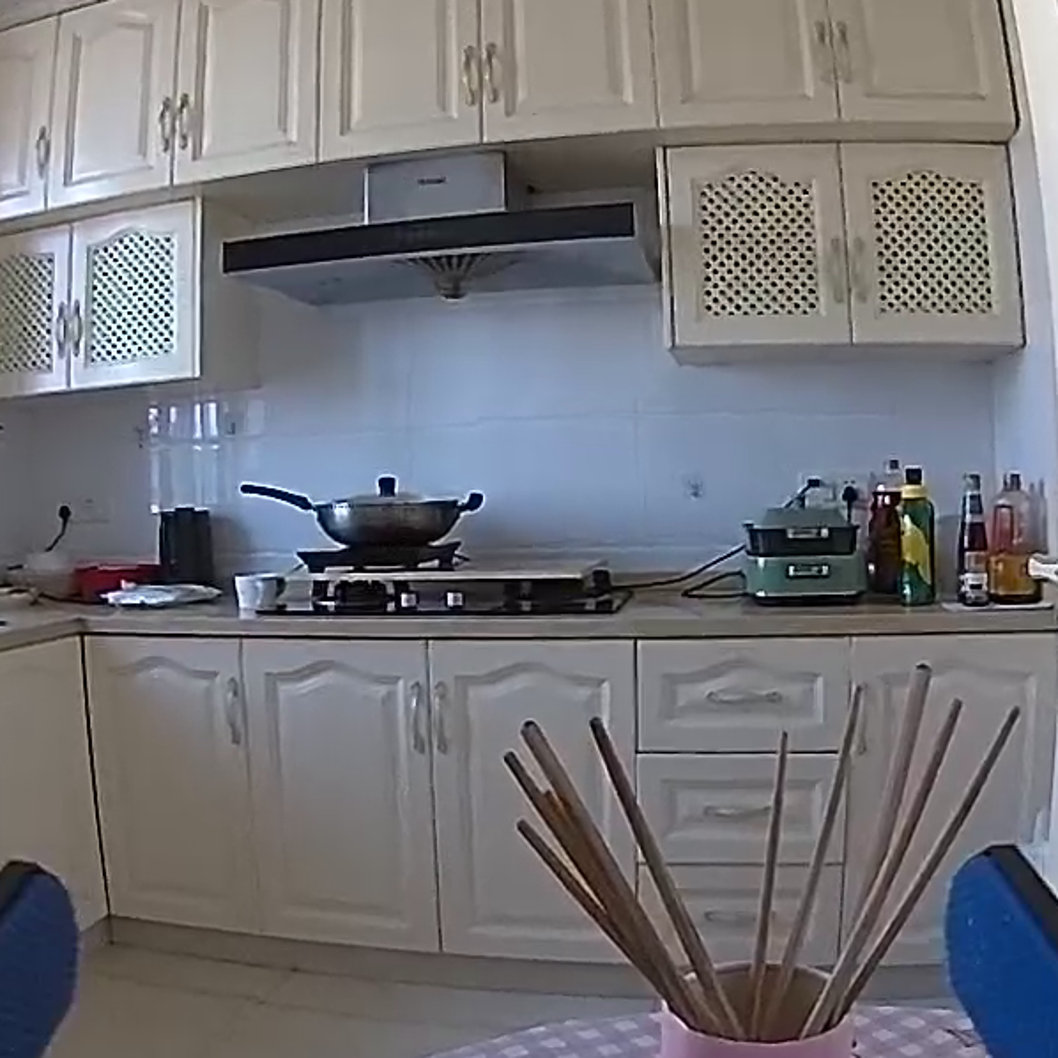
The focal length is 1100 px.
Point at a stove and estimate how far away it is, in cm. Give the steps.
Position in the image: (342, 582)
Opposite edges: (291, 582), (613, 582)
Size in pixels = 613 - 291 = 322 px
True size ≈ 69.1 cm
Distance from the camera = focal length * true size / size in pixels = 1100 * 69.1 / 322 = 236.1 cm
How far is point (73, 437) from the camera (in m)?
2.850
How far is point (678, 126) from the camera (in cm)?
210.1
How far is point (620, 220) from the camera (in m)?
2.076
